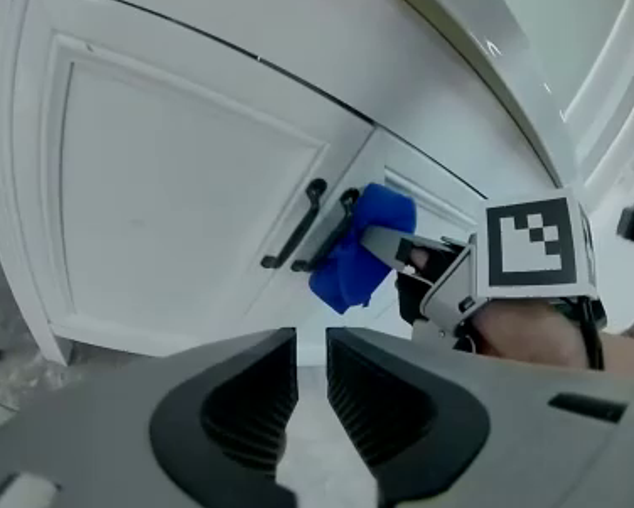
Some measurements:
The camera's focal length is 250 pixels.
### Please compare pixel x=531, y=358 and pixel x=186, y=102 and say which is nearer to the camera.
Pixel x=531, y=358

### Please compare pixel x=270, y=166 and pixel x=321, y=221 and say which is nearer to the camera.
Pixel x=270, y=166

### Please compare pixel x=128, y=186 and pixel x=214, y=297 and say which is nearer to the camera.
Pixel x=128, y=186

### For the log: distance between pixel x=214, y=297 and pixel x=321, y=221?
About 17.5 cm

